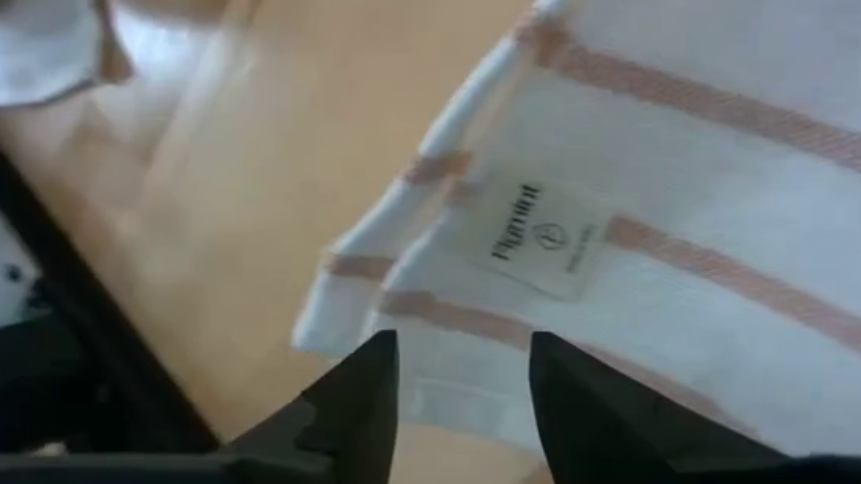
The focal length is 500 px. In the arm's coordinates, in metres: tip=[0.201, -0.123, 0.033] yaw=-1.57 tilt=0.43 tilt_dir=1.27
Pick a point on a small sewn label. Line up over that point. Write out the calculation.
Small sewn label: pixel (548, 236)
Where the gripper would land: (508, 304)
Error right in the image ≈ 0.010 m
Error up in the image ≈ 0.020 m
Image right, in the arm's axes = (cos(yaw), sin(yaw)) = (cos(-1.57), sin(-1.57)) = (0.001, -1.000)
Image up, in the arm's axes = (-sin(yaw), cos(yaw)) = (1.000, 0.001)
Move = error right × image right + error up × image up = 0.010 × (0.001, -1.000) + 0.020 × (1.000, 0.001) = (0.020, -0.010) m
Target = tip + move = (0.201, -0.123) + (0.020, -0.010) = (0.221, -0.133) m
Distance to move = √(0.020² + (-0.010)²) = 0.022 m
Lined up before moving (within 0.02 m)? 0.022 ≥ 0.02, so no
